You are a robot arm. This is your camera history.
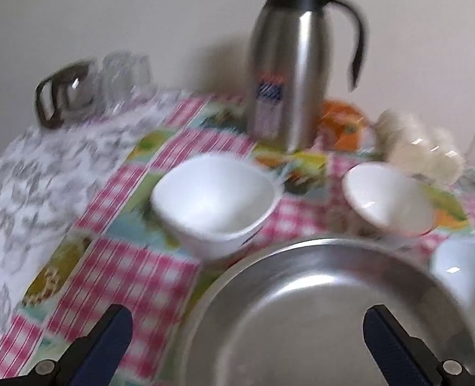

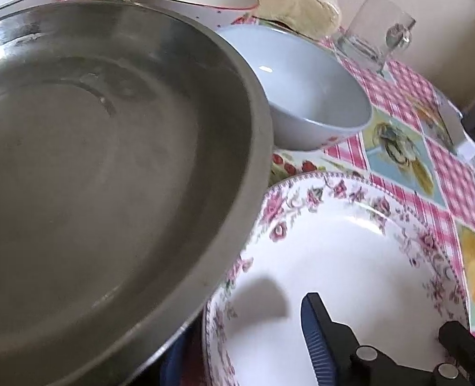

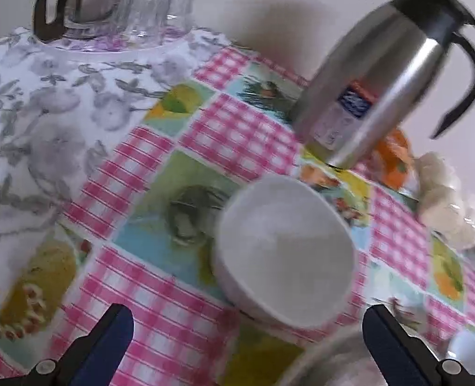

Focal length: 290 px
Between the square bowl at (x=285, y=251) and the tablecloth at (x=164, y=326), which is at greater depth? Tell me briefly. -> The square bowl is the more distant one.
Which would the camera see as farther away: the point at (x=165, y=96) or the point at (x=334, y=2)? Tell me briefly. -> The point at (x=334, y=2) is more distant.
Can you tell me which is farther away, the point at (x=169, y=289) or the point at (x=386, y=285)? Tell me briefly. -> The more distant is the point at (x=386, y=285).
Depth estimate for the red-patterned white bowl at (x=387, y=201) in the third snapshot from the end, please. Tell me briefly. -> Roughly 0.313 meters.
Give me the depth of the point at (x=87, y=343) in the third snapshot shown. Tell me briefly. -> It's about 0.073 meters away.
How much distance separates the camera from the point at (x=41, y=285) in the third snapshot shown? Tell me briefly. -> Roughly 0.169 meters.
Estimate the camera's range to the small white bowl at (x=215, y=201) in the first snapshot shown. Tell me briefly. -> Its depth is about 0.318 meters.
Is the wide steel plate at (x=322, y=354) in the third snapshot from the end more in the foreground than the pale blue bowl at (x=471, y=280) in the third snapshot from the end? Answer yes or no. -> Yes.
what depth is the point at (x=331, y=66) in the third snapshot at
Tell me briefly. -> About 0.299 meters.
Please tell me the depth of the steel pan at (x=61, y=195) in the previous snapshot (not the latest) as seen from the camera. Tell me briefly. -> It's about 0.102 meters away.
